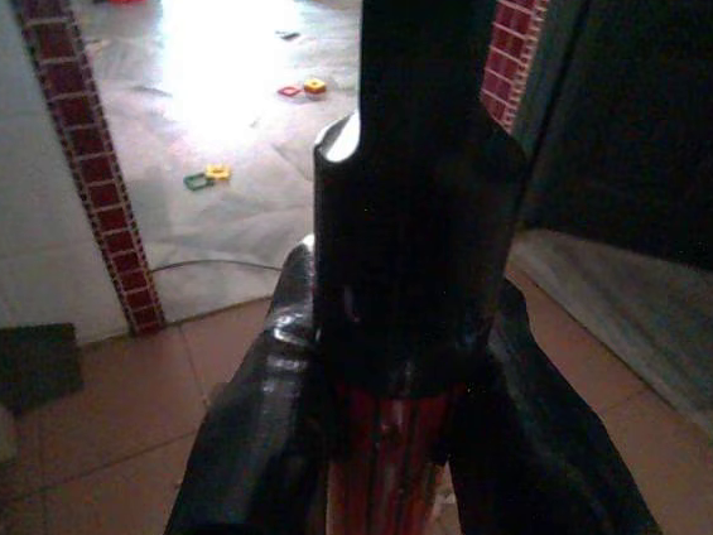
What's the depth of pixel x=626, y=352 in this frame (cm)? A rough figure will do.
Answer:
110
the camera and pixel x=518, y=312 more than 5 cm apart? (Y/N)
Answer:
Y
How far is pixel x=586, y=311 from pixel x=518, y=312 (cm)? A rough figure will do.
Answer:
122
State how much farther from the camera pixel x=639, y=350 is than pixel x=359, y=343. In cm, please. A rough figure will do.
Answer:
105
does the camera sit more than 300 cm from pixel x=596, y=1
(Y/N)
Answer:
N
Along the viewing direction, how far away is pixel x=627, y=331 (cm)? A rough figure will do.
Answer:
115
Give me the range from the camera to pixel x=586, y=311. In cm, please. A rough figure will do.
Answer:
119
